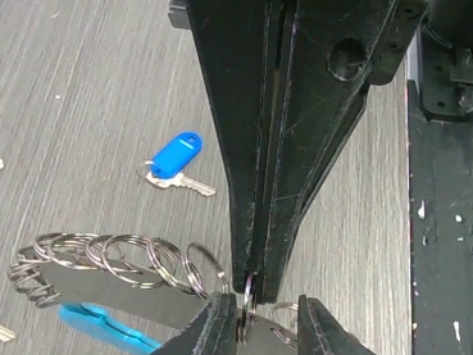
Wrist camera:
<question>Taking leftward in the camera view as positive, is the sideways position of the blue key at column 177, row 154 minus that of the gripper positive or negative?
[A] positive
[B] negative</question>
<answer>[A]</answer>
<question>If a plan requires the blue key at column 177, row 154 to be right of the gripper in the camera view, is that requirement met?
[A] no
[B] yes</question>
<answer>[A]</answer>
